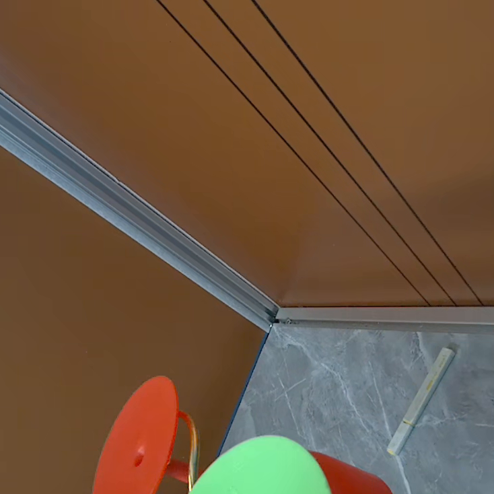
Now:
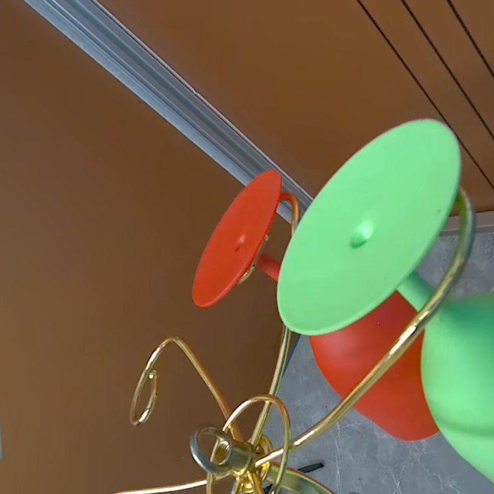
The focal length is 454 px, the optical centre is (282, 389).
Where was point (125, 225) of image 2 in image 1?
[43, 316]
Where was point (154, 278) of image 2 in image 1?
[76, 369]
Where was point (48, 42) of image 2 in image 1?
out of view
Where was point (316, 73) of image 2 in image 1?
[239, 181]
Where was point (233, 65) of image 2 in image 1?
[155, 164]
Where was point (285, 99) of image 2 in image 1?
[210, 197]
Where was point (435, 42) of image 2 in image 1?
[352, 172]
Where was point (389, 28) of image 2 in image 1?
[307, 156]
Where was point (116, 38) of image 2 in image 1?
[29, 129]
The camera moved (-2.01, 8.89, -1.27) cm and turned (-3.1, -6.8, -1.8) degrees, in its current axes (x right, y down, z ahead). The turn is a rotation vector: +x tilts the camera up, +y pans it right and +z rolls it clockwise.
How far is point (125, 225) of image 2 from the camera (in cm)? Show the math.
In image 1: (43, 316)
Lens distortion: small, but non-square pixels can throw off triangulation
Depth by eye: about 67.8 cm
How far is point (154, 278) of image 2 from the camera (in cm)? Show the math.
In image 1: (76, 369)
Lens distortion: small, but non-square pixels can throw off triangulation
Depth by eye: about 71.3 cm
